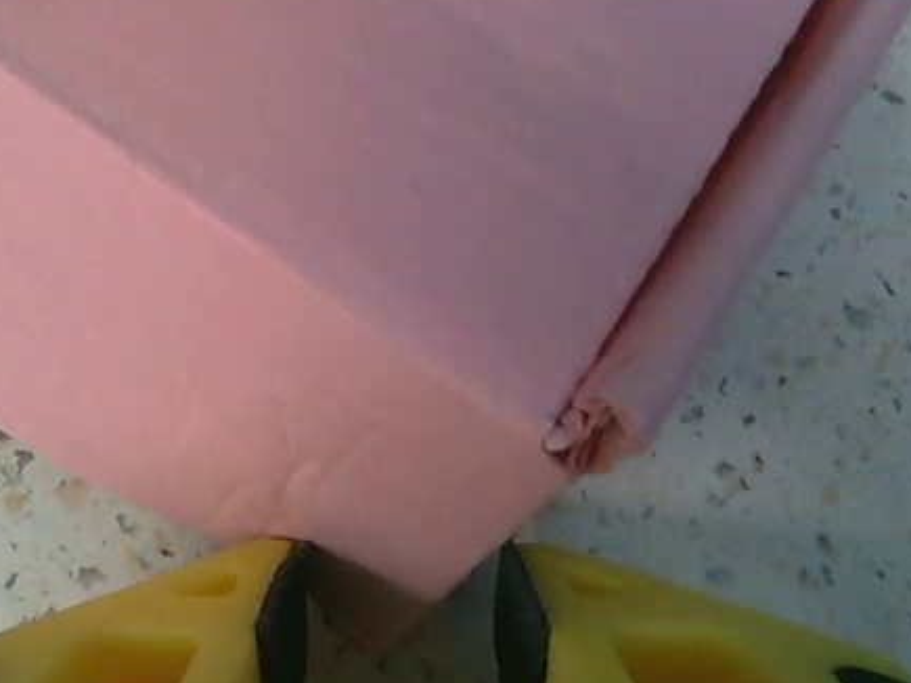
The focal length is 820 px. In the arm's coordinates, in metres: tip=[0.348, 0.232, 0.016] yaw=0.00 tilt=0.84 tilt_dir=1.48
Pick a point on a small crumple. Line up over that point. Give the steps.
Small crumple: at (593, 430)
Where the gripper would land: (402, 585)
Error right in the image: about 0.011 m
Error up in the image: about 0.011 m
Image right, in the arm's axes = (cos(yaw), sin(yaw)) = (cos(0.00), sin(0.00)) = (1.000, 0.000)
Image up, in the arm's axes = (-sin(yaw), cos(yaw)) = (0.000, 1.000)
Move = error right * image right + error up * image up = 0.011 * (1.000, 0.000) + 0.011 * (0.000, 1.000) = (0.011, 0.011) m
Target = tip + move = (0.348, 0.232) + (0.011, 0.011) = (0.359, 0.243) m
Distance to move = sqrt(0.011^2 + 0.011^2) = 0.016 m
Already lined up (within 0.02 m)? 0.016 < 0.02, so yes
